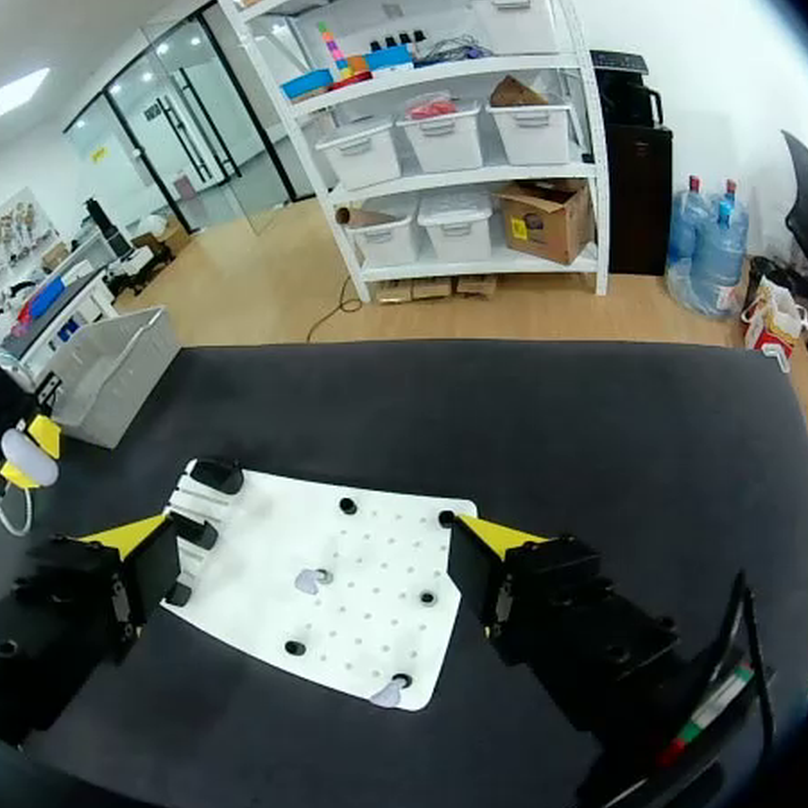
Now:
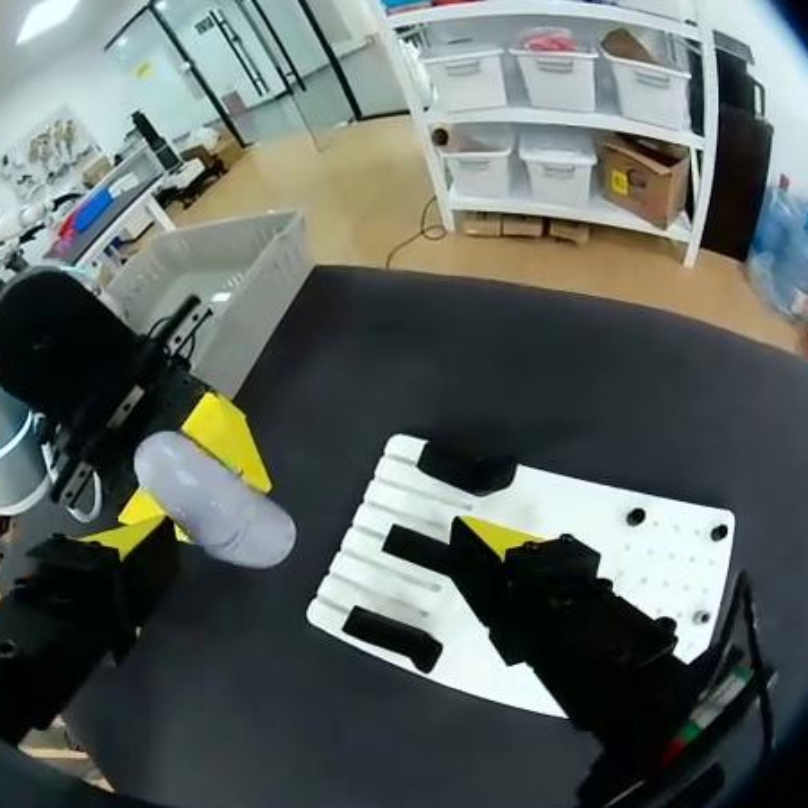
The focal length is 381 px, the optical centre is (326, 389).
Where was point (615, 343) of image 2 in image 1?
[369, 375]
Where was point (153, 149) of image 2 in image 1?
[106, 236]
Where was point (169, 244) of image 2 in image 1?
[88, 335]
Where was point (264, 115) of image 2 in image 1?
[209, 200]
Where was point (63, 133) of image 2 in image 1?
[24, 216]
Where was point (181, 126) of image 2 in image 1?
[132, 213]
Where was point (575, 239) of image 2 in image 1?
[484, 291]
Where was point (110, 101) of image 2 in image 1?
[67, 185]
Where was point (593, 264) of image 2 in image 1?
[503, 311]
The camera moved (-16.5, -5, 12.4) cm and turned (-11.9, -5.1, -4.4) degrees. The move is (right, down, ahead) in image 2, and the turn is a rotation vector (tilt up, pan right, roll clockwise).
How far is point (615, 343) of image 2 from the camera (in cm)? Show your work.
Match in image 1: (369, 375)
Lens distortion: too large to triangulate
Depth ≈ 25.6 cm
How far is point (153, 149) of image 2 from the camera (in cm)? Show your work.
Match in image 1: (106, 236)
Lens distortion: too large to triangulate
Depth ≈ 283.6 cm
